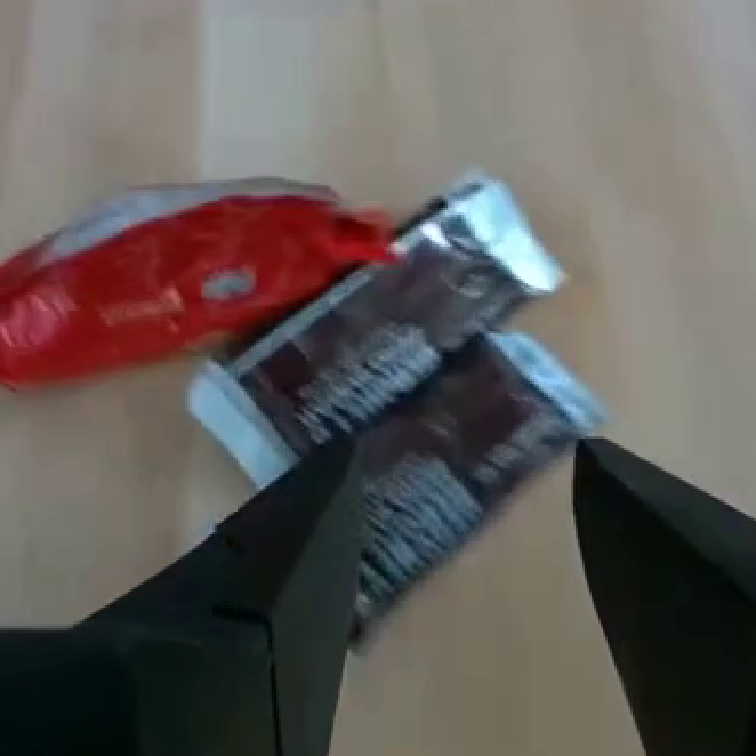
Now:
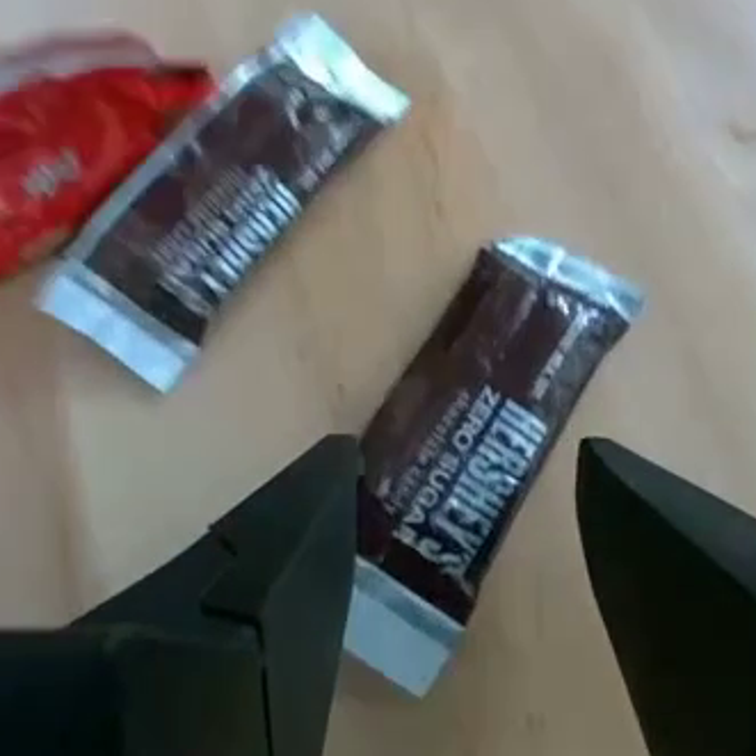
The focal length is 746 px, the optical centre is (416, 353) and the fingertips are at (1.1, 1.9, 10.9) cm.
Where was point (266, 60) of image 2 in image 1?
[440, 219]
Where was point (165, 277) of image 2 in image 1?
[303, 411]
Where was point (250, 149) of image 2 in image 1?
[406, 305]
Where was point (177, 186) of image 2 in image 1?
[333, 330]
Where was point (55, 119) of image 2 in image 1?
[241, 237]
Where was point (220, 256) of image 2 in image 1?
[356, 402]
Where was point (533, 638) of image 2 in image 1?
out of view
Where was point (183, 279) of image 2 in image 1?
[318, 416]
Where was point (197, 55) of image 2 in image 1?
[378, 206]
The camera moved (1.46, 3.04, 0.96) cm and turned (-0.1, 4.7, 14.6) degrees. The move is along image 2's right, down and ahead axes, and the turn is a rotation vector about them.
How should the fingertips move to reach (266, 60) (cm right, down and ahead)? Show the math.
In image 1: (440, 219)
Lens distortion: small
Without the rotation = (440, 219) rotated by (0.1, -4.7, -14.6) degrees = (345, 223)
Parallax in y = 223 - 60 = 163 px
Pixels from centre = 223 - 353 = -130 px
Depth = (focal length * move down - pixels from centre * move ahead) / parallax = (746 * 3.04 - (-130) * 0.96) / 163 = (2267.84 - (-124.8)) / 163 = 2392.64 / 163 = 14.7 cm
Right of the camera = (x - centre x) * depth / focal length = (266 - 416) * 14.7 / 746 = -3.0 cm
Down from the camera = (y - centre y) * depth / focal length = (60 - 353) * 14.7 / 746 = -5.8 cm
From the fingertips = (right, down, depth) - fingertips = (-3.0, -5.8, 14.7) - (1.1, 1.9, 10.9) = (-4.1, -7.7, 3.8) cm
Between the fingers? no
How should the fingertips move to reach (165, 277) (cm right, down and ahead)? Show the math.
In image 1: (303, 411)
Lens distortion: small
Without the rotation = (303, 411) rotated by (0.1, -4.7, -14.6) degrees = (259, 445)
Parallax in y = 445 - 277 = 168 px
Pixels from centre = 445 - 353 = 92 px
Depth = (focal length * move down - pixels from centre * move ahead) / parallax = (746 * 3.04 - 92 * 0.96) / 168 = (2267.84 - 88.32) / 168 = 2179.52 / 168 = 13.0 cm
Right of the camera = (x - centre x) * depth / focal length = (165 - 416) * 13.0 / 746 = -4.4 cm
Down from the camera = (y - centre y) * depth / focal length = (277 - 353) * 13.0 / 746 = -1.3 cm
From the fingertips = (right, down, depth) - fingertips = (-4.4, -1.3, 13.0) - (1.1, 1.9, 10.9) = (-5.5, -3.2, 2.1) cm
Between the fingers? no
